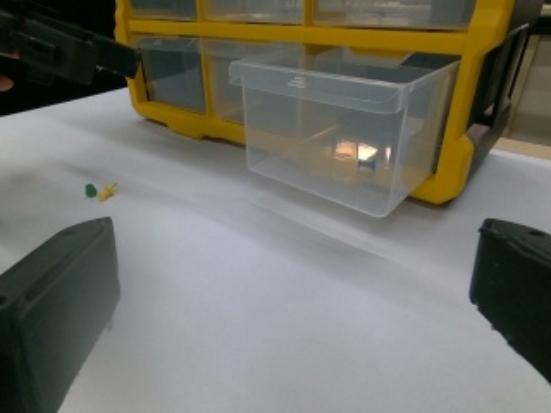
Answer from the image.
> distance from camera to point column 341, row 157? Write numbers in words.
twenty-three centimetres
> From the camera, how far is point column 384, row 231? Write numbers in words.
twenty-six centimetres
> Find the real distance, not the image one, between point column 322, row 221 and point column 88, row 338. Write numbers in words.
twenty-one centimetres
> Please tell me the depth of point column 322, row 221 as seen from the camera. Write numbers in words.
twenty-seven centimetres
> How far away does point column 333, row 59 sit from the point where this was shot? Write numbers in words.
twenty-eight centimetres
